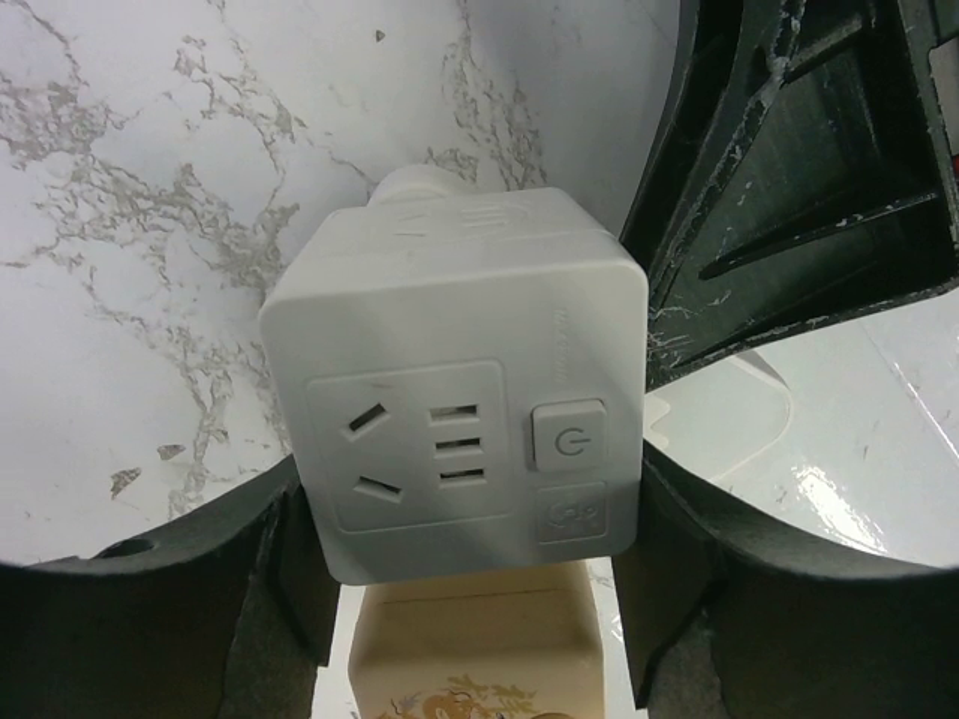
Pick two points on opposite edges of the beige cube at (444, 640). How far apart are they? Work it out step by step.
True size ≈ 5.5 cm
Endpoints: (354, 640), (600, 640)
Apparent size = 600 - 354 = 246 px
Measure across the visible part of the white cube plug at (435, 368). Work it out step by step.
True size ≈ 6.0 cm
Endpoints: (275, 387), (646, 344)
Apparent size = √((646 - 275)² + (387 - 344)²) = 373 px
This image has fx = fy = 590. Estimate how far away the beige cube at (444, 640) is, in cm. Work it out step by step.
Distance = focal length · true size / apparent size = 590 · 5.5 / 246 = 13.2 cm
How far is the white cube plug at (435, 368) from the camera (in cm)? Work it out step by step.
Distance = focal length · true size / apparent size = 590 · 6.0 / 373 = 9.5 cm
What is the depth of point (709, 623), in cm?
7.7
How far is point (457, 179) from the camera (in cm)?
19.2
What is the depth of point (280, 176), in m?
0.188
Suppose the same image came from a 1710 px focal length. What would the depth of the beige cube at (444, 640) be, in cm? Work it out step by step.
Distance = focal length · true size / apparent size = 1710 · 5.5 / 246 = 38.2 cm
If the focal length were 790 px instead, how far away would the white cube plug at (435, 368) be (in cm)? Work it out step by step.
Distance = focal length · true size / apparent size = 790 · 6.0 / 373 = 12.7 cm
